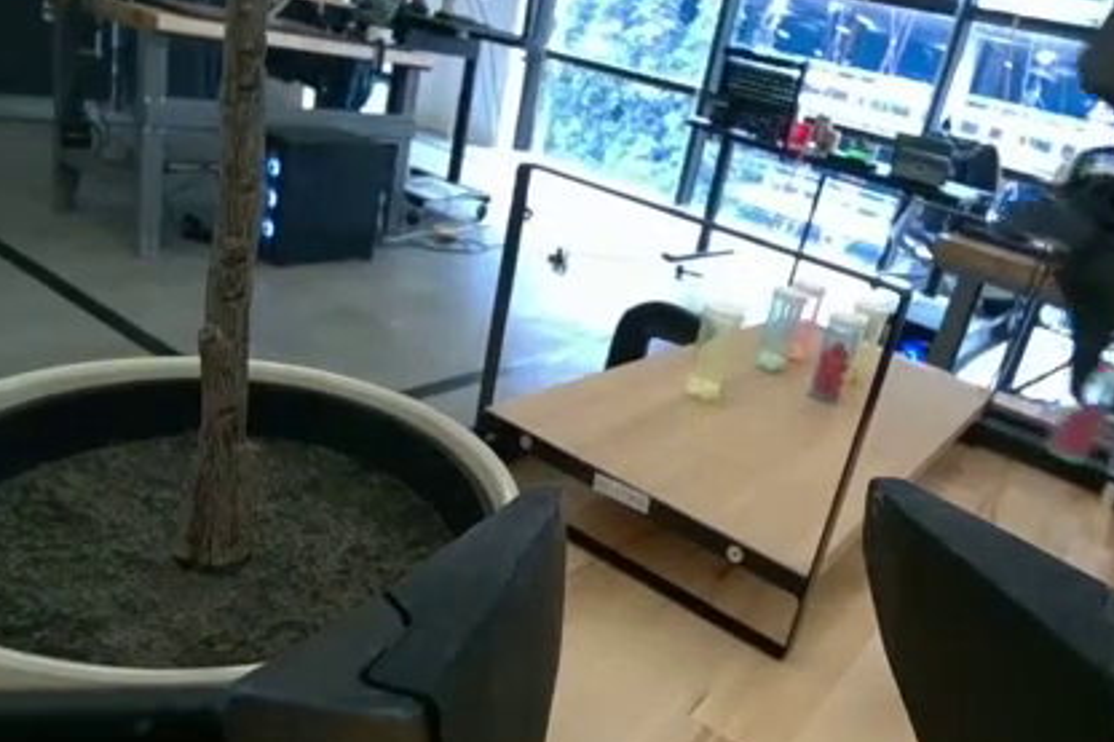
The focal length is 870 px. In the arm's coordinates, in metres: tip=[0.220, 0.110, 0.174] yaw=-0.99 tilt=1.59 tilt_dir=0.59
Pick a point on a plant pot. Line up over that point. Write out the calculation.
Plant pot: at (17, 424)
Where the gripper would land: below the picture
Error right in the picture ≈ -0.140 m
Error up in the picture ≈ 0.077 m
Picture right, in the arm's axes = (cos(yaw), sin(yaw)) = (cos(-0.99), sin(-0.99)) = (0.549, -0.836)
Picture up, in the arm's axes = (-sin(yaw), cos(yaw)) = (0.836, 0.549)
Move = error right × picture right + error up × picture up = -0.140 × (0.549, -0.836) + 0.077 × (0.836, 0.549) = (-0.012, 0.159) m
Target = tip + move = (0.220, 0.110) + (-0.012, 0.159) = (0.208, 0.269) m
Length of the move = √((-0.012)² + 0.159²) = 0.159 m
Already lined up (within 0.02 m)? 0.159 ≥ 0.02, so no
